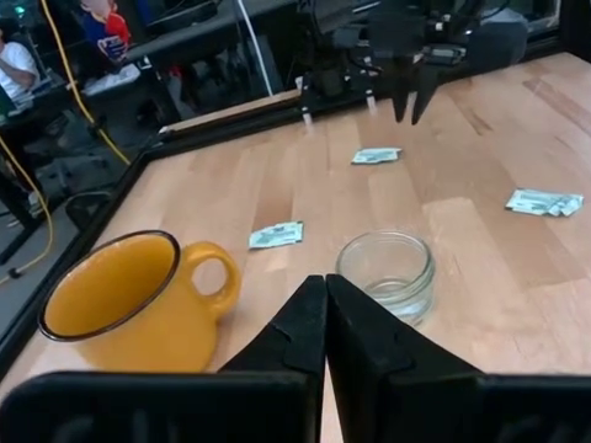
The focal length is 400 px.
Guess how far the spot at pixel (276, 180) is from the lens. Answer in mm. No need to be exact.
562 millimetres
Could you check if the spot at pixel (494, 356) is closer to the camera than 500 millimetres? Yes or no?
Yes
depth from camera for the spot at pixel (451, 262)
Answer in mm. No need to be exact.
351 millimetres
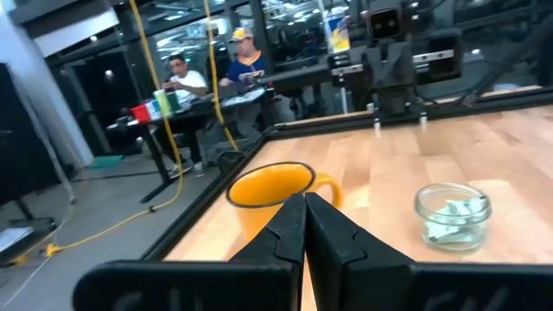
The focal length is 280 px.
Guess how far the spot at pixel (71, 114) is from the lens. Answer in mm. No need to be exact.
4392 millimetres
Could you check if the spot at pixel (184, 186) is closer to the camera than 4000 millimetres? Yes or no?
Yes
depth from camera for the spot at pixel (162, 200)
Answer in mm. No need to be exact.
2844 millimetres
